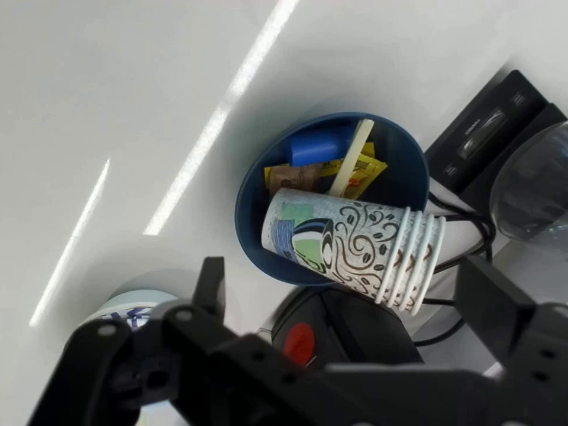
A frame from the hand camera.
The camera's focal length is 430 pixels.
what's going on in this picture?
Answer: a dark gripper is over a white surface with a dark blue container holding a stack of patterned paper cups, some packets and a pale stick, with black cables and other items nearby.
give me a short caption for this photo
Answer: patterned paper cups resting in a dark blue container on a white surface.
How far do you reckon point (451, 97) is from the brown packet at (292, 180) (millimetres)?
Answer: 170
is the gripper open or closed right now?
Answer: it looks open
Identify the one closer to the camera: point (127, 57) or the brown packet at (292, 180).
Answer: point (127, 57)
